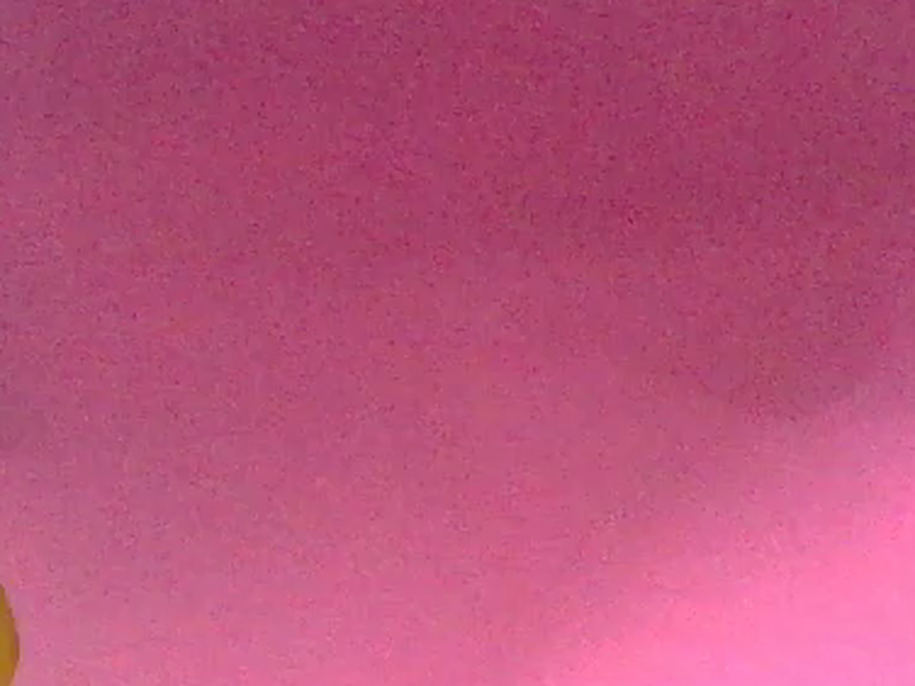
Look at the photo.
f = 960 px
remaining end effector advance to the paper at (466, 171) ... 2.0 centimetres
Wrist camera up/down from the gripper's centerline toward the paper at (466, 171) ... Up
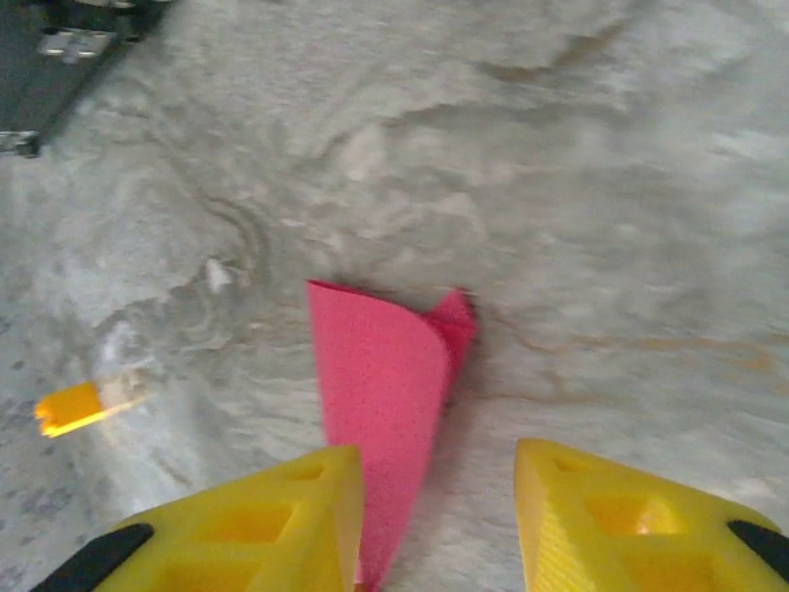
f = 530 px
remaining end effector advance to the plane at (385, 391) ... 8.6 centimetres
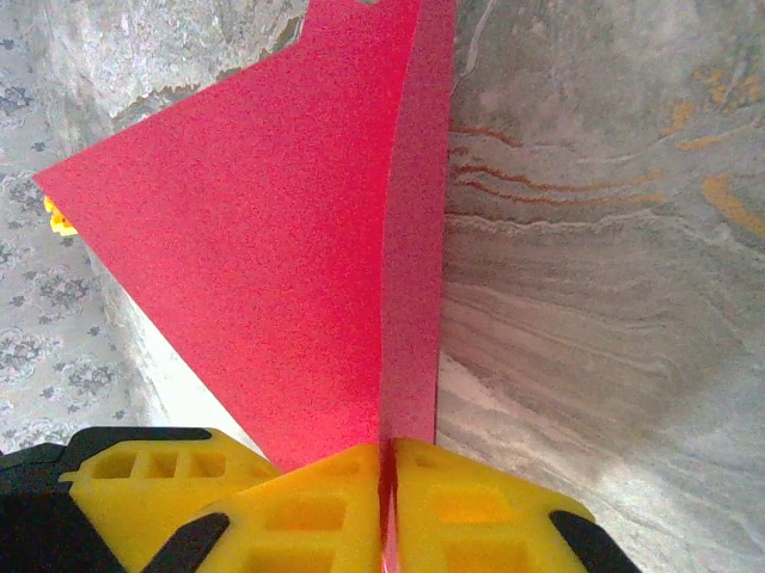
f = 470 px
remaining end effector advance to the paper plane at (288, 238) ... 4.3 centimetres
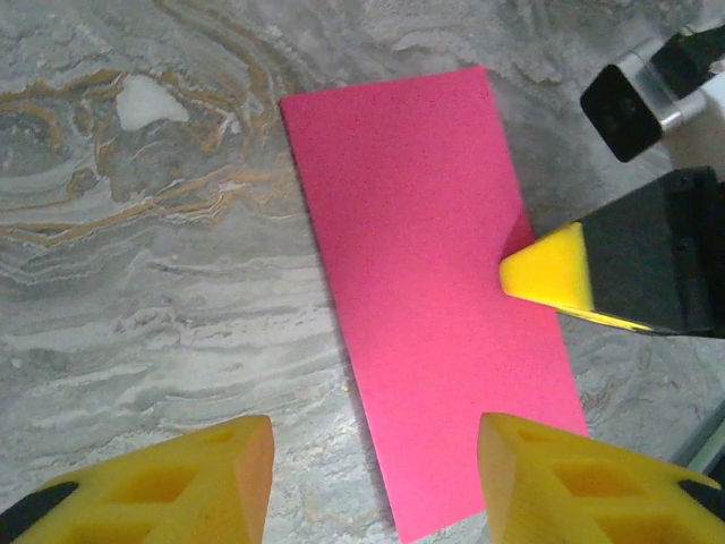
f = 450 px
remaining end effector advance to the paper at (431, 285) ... 10.1 centimetres
